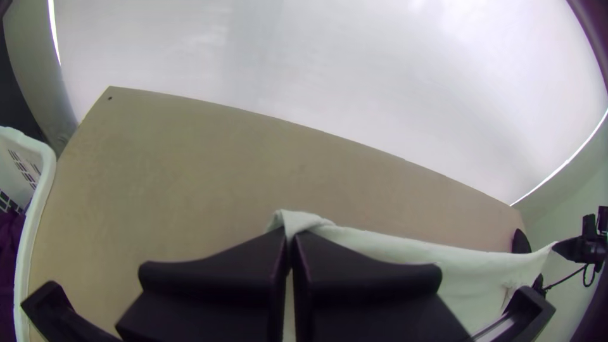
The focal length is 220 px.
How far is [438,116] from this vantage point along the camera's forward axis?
373 mm

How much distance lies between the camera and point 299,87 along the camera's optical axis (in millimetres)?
370

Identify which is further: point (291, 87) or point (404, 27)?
point (291, 87)

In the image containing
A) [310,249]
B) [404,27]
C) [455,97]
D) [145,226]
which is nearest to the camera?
[310,249]

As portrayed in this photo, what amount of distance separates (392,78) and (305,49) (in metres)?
0.16

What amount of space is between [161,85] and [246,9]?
0.784ft

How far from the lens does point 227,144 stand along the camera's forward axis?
0.24 m

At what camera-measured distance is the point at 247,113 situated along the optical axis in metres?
0.27

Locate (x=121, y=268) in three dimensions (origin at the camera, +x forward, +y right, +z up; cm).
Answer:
(14.0, -15.0, -8.3)

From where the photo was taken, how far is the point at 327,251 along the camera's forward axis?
6.7cm

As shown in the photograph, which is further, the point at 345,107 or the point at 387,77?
the point at 345,107

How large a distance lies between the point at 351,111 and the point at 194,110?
0.29 meters

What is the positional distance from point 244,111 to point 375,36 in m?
0.23

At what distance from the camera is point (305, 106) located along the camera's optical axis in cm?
40.2

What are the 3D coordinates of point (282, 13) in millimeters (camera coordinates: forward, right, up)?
(259, -10, 239)

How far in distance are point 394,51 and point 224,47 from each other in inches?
11.05

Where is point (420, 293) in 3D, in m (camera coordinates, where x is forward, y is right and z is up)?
(0.038, 0.031, -0.028)

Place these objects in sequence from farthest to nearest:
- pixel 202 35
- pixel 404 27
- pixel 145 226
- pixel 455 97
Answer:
1. pixel 455 97
2. pixel 202 35
3. pixel 404 27
4. pixel 145 226

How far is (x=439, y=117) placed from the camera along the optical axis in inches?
14.74

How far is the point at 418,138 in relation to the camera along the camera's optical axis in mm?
429

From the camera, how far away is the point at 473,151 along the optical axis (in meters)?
0.43

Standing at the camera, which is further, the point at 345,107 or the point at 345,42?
the point at 345,107

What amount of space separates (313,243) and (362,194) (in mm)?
200
